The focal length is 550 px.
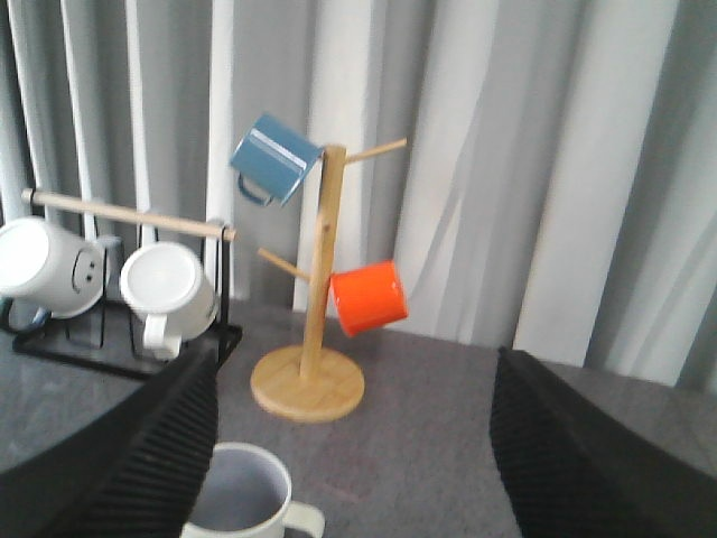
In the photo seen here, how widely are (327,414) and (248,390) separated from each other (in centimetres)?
9.8

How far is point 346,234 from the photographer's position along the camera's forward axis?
738mm

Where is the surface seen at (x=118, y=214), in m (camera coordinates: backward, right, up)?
(-0.612, -0.261, 0.045)

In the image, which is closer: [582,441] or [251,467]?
[582,441]

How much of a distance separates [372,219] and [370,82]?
180 millimetres

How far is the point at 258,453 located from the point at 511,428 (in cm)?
34.6

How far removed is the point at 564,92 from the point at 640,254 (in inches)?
8.84

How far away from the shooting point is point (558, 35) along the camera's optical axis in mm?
621

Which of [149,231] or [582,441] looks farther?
[149,231]

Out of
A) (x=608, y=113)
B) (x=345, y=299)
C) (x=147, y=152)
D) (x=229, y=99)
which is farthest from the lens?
(x=147, y=152)

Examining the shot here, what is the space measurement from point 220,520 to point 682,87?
635mm

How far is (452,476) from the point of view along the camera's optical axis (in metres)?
0.553

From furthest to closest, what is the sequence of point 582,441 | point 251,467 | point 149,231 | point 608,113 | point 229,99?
point 229,99
point 149,231
point 608,113
point 251,467
point 582,441

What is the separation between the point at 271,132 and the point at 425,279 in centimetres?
31.8

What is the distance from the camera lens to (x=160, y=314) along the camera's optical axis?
1.732ft

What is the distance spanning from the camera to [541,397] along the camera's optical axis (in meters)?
0.090

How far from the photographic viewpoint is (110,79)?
75.2cm

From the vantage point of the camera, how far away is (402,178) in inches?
28.68

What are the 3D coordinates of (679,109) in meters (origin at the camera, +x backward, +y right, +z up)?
(-0.620, 0.361, 0.163)

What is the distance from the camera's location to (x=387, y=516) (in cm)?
49.9

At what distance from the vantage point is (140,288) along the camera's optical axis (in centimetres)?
53.5

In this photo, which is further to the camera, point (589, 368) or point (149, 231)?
point (589, 368)

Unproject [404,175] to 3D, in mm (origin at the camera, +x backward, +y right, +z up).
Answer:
(-727, 66, 106)
